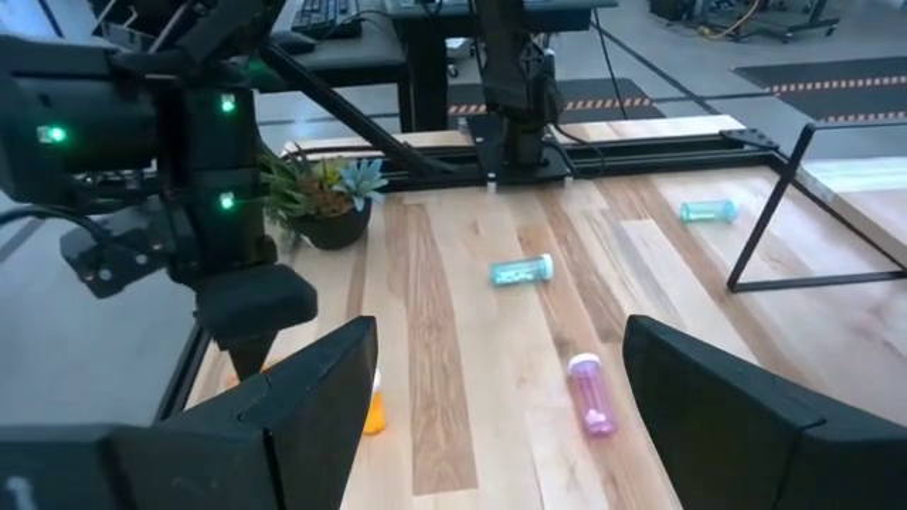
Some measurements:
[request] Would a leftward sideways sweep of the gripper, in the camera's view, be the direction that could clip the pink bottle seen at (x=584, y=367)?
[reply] no
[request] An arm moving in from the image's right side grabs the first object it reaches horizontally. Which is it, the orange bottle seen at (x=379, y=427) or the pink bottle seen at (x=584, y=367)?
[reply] the pink bottle
